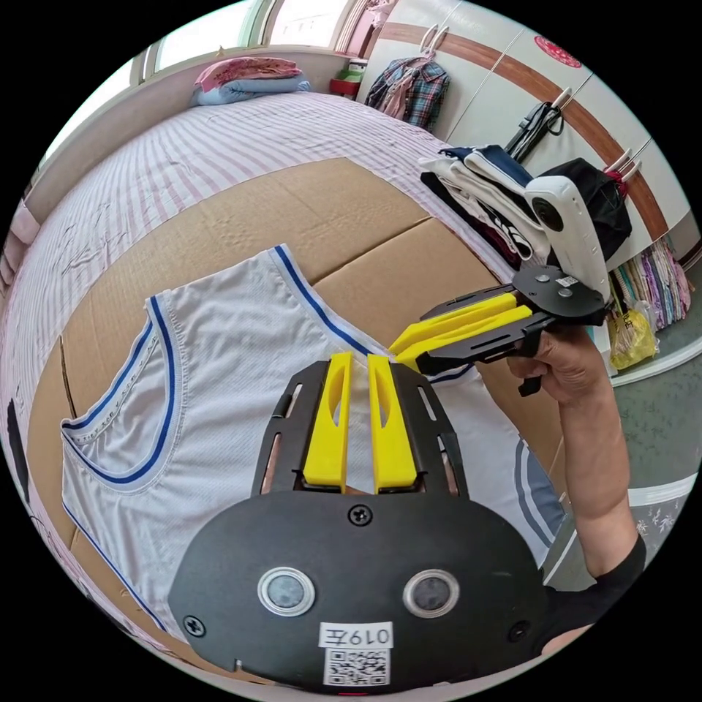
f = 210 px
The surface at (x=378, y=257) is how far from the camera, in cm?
30.9
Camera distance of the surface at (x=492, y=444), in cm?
25.5
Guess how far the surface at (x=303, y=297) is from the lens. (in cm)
24.7
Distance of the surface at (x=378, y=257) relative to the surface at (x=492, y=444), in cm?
34.5
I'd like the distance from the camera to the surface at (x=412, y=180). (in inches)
17.7
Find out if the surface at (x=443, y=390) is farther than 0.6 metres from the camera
No.
